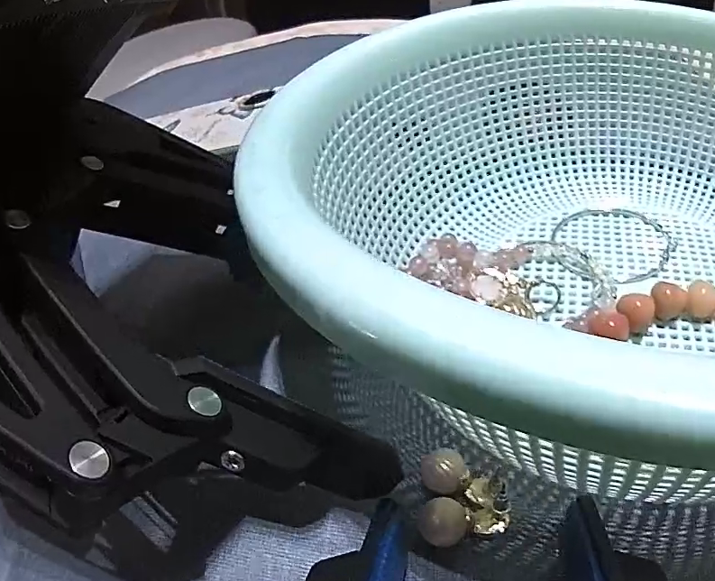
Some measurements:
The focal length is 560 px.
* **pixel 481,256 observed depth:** 18.8 cm
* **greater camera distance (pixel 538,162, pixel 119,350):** Pixel 538,162
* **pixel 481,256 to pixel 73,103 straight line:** 13.9 cm
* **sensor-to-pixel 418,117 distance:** 19.4 cm
